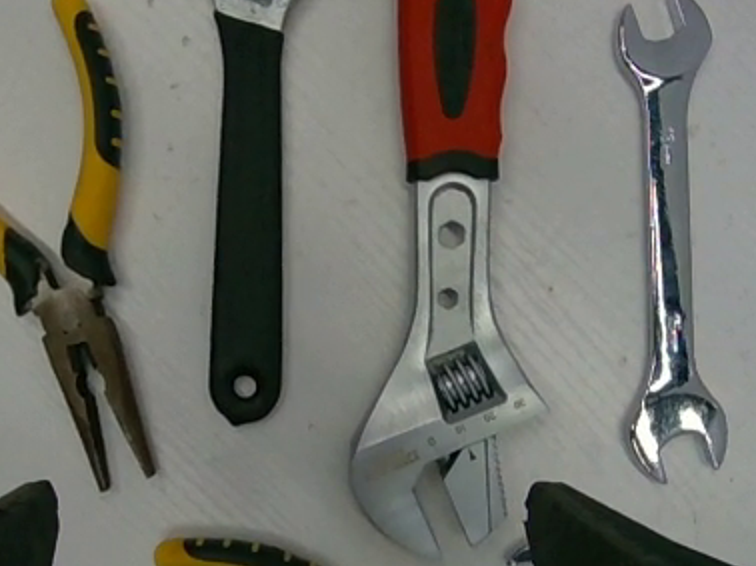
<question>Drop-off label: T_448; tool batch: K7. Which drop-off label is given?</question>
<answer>The drop-off label is T_448.</answer>
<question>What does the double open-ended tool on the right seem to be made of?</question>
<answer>It seems to be made of shiny, polished metal.</answer>
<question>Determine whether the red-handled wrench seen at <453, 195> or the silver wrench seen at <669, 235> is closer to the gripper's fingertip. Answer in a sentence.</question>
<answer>Closest is the red-handled wrench.</answer>
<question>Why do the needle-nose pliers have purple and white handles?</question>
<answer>The pliers' handles are actually yellow and black, not purple and white.</answer>
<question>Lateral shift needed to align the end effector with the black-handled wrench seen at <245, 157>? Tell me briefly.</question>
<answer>Should be 0.014 meters left.</answer>
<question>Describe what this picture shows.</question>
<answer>Several hand tools, including pliers and wrenches, are laid out on a pale surface with dark gripper fingers at the lower edges.</answer>
